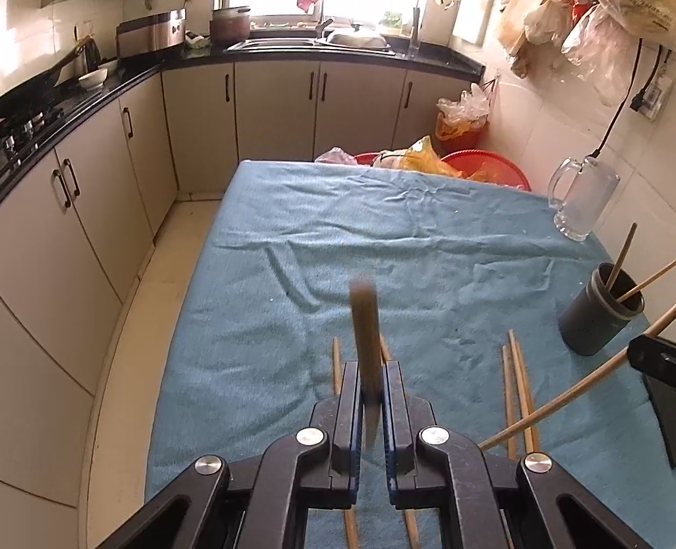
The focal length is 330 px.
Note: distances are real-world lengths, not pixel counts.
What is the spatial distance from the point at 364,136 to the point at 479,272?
1.210 metres

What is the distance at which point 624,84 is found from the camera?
44.5 cm

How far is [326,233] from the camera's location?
0.441m

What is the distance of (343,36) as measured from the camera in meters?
1.242

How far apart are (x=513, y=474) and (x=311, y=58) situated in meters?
1.468

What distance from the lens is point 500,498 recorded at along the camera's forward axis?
58mm

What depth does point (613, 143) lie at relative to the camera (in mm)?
542

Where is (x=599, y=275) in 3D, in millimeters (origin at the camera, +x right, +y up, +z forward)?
(314, 1, 309)

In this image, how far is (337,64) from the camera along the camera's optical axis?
1.192m

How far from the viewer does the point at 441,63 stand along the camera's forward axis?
49.03 inches

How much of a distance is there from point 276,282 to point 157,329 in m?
1.002

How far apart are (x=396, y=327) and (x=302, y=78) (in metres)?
1.275

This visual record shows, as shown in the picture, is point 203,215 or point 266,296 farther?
point 203,215

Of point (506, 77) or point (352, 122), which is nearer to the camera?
point (506, 77)

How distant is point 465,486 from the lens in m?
0.057

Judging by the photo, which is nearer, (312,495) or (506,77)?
(312,495)

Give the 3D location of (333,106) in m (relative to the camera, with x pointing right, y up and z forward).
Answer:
(-0.033, 0.740, 1.334)

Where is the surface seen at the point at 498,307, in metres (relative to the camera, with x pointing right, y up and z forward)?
(0.199, -0.041, 0.377)

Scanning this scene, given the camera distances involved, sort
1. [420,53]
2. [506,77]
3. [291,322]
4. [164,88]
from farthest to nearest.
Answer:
[420,53]
[164,88]
[506,77]
[291,322]

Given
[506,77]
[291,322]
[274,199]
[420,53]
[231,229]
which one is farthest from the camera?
[420,53]

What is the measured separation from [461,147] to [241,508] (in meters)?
1.432

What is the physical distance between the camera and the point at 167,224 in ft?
5.037

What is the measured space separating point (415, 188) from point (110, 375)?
1181mm
